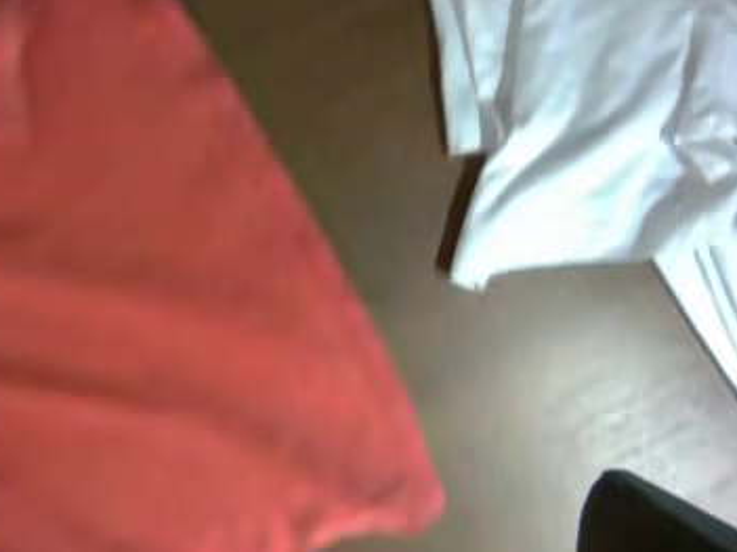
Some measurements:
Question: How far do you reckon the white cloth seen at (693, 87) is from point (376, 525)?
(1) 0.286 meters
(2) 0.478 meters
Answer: 1

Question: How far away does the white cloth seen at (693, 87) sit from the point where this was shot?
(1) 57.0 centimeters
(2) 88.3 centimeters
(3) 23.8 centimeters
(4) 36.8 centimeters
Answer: 4

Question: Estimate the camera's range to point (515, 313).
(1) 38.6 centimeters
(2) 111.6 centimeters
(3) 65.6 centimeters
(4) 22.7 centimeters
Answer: 1

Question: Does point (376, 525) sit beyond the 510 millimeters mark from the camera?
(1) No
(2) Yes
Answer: 1

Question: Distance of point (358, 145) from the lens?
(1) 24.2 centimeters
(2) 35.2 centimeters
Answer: 2

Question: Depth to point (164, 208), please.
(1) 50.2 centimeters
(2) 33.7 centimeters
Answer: 2

